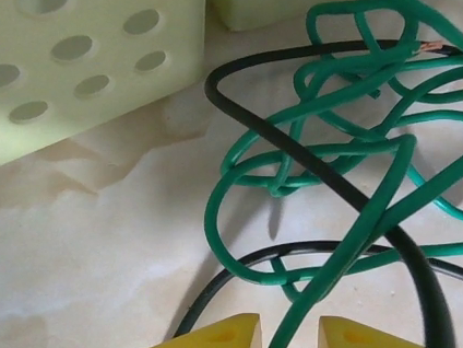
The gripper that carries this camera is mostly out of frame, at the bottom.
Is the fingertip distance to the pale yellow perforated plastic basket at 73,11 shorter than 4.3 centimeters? nope
